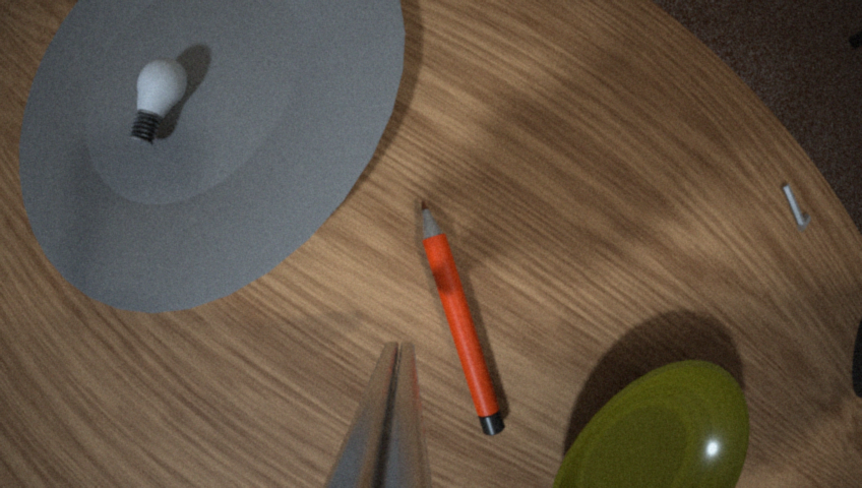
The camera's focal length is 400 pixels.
* **the hex key at x=795, y=208 target offset from the fingertips:** 25.0 centimeters right, 3.8 centimeters up and 6.9 centimeters forward
* **L/R offset from the fingertips to pixel x=126, y=313:** 13.9 centimeters left
* **fingers to the bowl at x=664, y=433 forward along the approach axis:** 1.4 centimeters
